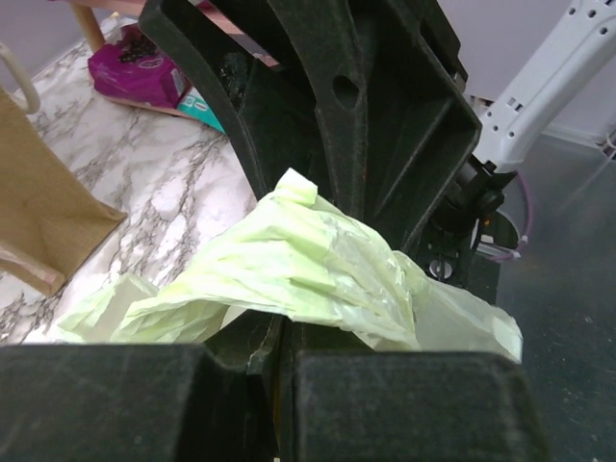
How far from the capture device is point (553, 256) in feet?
1.780

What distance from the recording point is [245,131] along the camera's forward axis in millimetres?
142

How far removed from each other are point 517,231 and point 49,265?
2.118 feet

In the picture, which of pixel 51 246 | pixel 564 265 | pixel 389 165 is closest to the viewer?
pixel 389 165

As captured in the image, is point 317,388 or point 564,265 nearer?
point 317,388

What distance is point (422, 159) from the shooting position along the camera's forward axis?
0.480 ft

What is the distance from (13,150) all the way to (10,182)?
0.143 ft

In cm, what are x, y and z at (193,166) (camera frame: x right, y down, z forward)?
(-18.6, -10.9, 59.9)

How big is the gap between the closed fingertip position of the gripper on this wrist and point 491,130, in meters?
0.362

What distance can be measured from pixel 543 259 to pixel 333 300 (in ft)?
1.824

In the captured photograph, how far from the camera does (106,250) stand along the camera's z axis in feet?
1.677

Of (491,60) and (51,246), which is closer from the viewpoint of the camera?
(51,246)

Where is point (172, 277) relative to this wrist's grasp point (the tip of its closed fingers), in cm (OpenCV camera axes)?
(-17.5, 3.7, 34.7)

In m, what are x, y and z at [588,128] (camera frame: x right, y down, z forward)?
(0.501, -0.193, 0.671)

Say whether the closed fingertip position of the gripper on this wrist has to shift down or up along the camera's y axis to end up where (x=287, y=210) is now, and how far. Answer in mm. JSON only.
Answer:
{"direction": "up", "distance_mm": 25}

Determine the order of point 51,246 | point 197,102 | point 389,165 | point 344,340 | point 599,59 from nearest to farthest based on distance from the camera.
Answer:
point 344,340 → point 389,165 → point 599,59 → point 51,246 → point 197,102

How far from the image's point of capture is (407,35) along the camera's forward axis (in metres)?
0.105

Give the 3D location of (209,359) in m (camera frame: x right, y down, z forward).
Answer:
(-0.010, 0.012, 0.037)

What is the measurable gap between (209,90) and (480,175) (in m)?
0.371

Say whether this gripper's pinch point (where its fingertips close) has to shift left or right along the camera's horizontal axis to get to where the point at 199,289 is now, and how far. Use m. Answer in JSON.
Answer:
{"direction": "left", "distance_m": 0.020}

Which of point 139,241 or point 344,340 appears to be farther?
point 139,241

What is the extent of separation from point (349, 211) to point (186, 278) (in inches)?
2.13

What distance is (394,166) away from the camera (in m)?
0.133

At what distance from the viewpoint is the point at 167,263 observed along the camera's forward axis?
50.7 cm

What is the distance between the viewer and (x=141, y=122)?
0.645 m

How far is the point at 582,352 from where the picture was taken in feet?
1.536

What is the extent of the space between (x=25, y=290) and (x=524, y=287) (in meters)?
0.658
